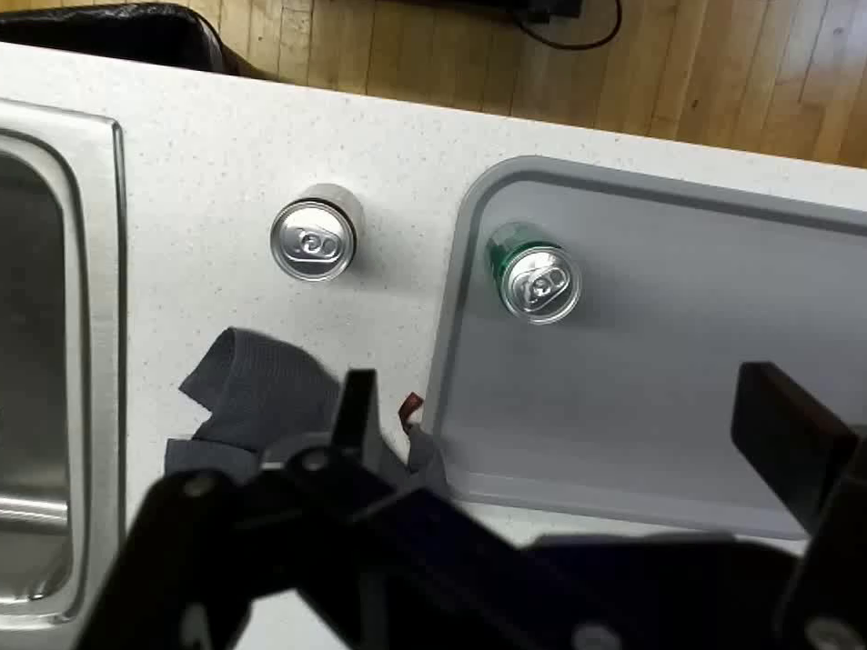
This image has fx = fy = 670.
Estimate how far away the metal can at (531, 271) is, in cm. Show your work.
Actual size ≈ 5.3 cm
Edges: (498, 297), (562, 249)
Size in the image = sqrt((562 - 498)^2 + (297 - 249)^2) = 80 px
Distance from the camera = focal length * actual size / size in the image = 670 * 5.3 / 80 = 44.4 cm
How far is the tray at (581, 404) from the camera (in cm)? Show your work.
Actual size ≈ 30.8 cm
Edges: (655, 521), (712, 187)
Size in the image = sqrt((712 - 655)^2 + (521 - 187)^2) = 339 px
Distance from the camera = focal length * actual size / size in the image = 670 * 30.8 / 339 = 60.9 cm
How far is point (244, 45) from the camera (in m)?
1.293
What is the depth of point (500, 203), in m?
0.528
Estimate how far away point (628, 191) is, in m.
0.529
